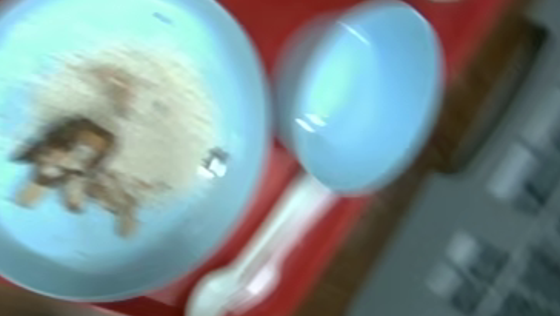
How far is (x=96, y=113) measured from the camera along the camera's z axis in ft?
0.825

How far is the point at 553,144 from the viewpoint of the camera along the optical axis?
1.421 feet

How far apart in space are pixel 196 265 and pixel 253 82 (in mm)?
133

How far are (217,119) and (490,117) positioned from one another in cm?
27.7

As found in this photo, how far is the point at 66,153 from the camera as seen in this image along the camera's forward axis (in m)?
0.240

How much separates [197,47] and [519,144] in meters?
0.292

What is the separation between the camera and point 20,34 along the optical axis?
228 millimetres

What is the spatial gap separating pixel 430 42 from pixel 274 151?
4.68 inches

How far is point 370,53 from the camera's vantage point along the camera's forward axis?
1.190ft

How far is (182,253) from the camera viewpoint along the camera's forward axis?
1.027ft

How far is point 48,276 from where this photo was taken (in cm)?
26.5

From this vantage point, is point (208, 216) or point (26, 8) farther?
point (208, 216)

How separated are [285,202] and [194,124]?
104 millimetres

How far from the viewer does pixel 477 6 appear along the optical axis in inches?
16.37

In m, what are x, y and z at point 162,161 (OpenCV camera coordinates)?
(-0.070, 0.002, 0.289)

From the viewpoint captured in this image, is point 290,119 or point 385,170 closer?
point 290,119

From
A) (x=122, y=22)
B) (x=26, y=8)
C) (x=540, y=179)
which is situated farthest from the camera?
(x=540, y=179)

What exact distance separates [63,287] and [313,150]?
18.7 cm

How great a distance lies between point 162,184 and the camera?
296 mm

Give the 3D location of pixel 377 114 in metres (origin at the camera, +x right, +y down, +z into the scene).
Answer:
(0.067, -0.030, 0.370)

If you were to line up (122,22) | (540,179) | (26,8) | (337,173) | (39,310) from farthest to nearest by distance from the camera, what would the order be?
(540,179)
(337,173)
(39,310)
(122,22)
(26,8)

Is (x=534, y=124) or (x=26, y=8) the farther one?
(x=534, y=124)

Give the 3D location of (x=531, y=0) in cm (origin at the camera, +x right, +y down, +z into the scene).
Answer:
(20.8, -13.0, 46.1)
